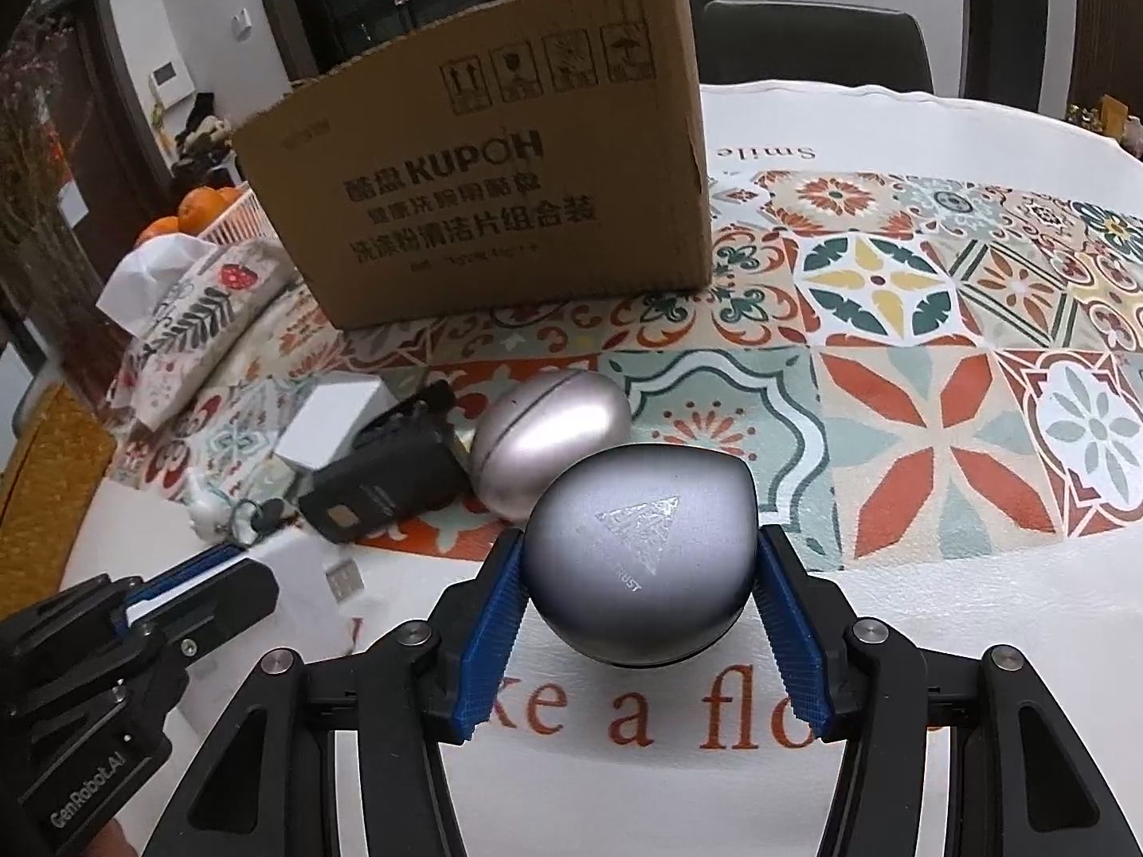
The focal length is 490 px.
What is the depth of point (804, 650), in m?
0.075
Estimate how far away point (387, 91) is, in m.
0.150
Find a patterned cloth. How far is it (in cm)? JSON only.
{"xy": [930, 367], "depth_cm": 18.1}
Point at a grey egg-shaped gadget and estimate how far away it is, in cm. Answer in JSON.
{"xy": [638, 557], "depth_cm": 9.6}
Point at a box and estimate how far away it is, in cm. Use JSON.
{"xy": [514, 151], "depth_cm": 17.6}
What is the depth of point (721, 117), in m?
0.412
